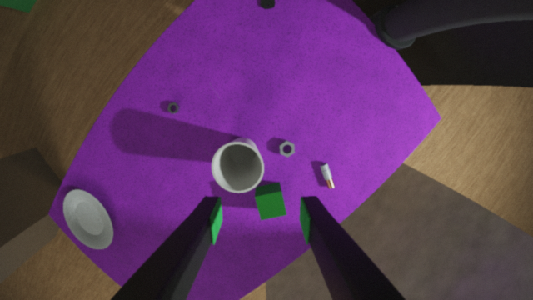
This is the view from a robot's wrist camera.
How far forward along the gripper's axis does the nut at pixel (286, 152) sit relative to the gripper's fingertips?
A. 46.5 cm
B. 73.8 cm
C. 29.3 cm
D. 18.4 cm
C.
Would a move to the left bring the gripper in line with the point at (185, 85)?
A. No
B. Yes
B.
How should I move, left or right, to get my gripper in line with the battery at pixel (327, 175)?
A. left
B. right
B.
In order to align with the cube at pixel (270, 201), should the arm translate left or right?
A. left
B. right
B.
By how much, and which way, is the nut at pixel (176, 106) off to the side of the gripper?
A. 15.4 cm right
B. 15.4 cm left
B.
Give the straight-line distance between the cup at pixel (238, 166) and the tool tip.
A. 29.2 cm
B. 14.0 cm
A.
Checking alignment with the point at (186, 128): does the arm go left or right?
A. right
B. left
B.
